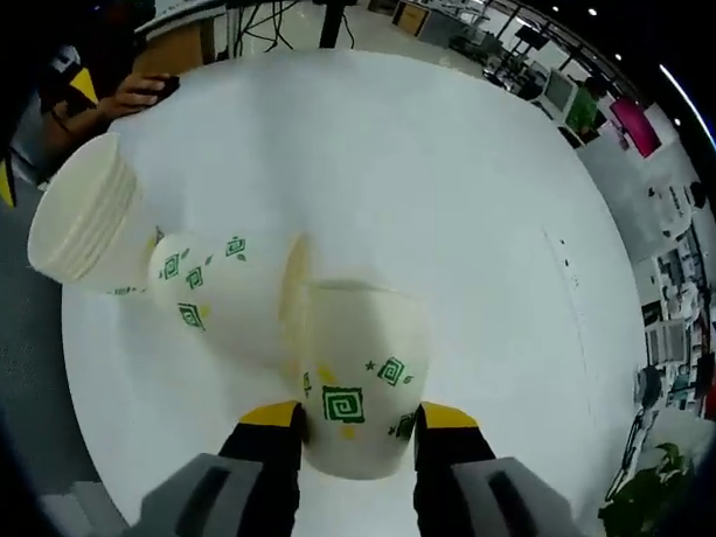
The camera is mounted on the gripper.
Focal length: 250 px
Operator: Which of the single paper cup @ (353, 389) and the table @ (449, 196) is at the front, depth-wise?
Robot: The single paper cup.
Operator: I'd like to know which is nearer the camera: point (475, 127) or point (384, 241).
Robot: Point (384, 241).
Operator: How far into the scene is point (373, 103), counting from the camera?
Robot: 26.7 cm.
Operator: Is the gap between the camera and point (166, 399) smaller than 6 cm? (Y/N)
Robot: N.
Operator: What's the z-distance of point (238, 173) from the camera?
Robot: 18.7 cm.
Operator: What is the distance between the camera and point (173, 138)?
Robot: 18.7 cm.
